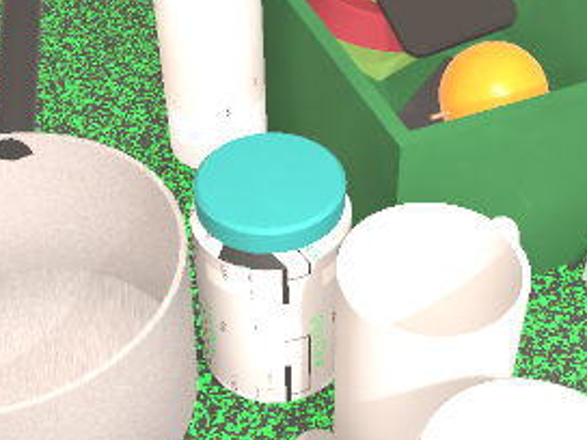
I need to know if point 78,26 is closer than 2000 millimeters to the camera. Return a boolean.
Answer:
True
More than 800 millimeters between the camera and the mug near 424,294? Return a boolean.
Answer:
False
What's the camera depth reading for point 471,428 (millimeters)? A rough figure will do. Digits only.
Answer:
367
For this image, determine the depth of point 374,281. (Unit: millimeters) A rough figure will do. Digits only.
Answer:
471
Which is the far one, point 108,221 or point 242,218?
Answer:
point 108,221
How far is point 141,7 from where the picture was taken (millimeters)? A rough figure will do. Digits only.
Answer:
772
Say the depth of point 3,42. (Unit: millimeters) A rough figure will do. Digits only.
Answer:
556
